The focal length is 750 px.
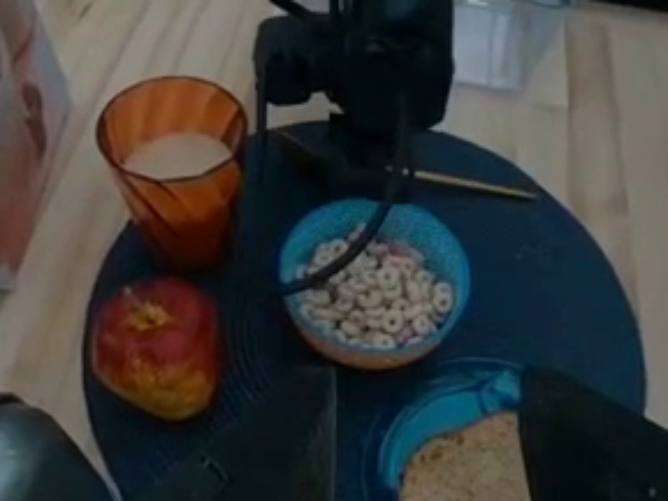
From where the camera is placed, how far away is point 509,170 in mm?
613

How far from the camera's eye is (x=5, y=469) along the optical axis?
274mm

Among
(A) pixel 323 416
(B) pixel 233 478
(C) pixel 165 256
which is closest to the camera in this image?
(B) pixel 233 478

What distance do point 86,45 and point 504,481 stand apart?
0.506 m

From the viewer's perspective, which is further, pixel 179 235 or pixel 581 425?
pixel 179 235

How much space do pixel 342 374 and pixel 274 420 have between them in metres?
0.413

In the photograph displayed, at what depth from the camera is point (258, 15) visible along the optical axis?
2.347 feet

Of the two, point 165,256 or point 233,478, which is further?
point 165,256

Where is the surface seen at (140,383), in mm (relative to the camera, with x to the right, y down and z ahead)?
(-106, 74, 416)

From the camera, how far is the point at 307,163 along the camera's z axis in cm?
59.2

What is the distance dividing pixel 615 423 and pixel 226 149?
1.436ft

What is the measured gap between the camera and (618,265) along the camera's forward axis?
0.564m

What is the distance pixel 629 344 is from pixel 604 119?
234 mm

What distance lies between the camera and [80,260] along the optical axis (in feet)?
1.769

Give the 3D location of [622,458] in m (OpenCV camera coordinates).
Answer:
(0.029, 0.021, 0.074)

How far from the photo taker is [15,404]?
0.994 feet

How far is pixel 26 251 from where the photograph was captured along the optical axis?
0.540 m

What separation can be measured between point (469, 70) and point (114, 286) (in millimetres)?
354

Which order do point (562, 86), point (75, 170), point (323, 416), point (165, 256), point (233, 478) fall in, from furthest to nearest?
1. point (562, 86)
2. point (75, 170)
3. point (165, 256)
4. point (323, 416)
5. point (233, 478)

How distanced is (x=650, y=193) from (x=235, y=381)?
1.222 feet

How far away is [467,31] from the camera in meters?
0.629

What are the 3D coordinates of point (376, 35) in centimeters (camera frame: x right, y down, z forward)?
(2.2, -10.6, 37.6)
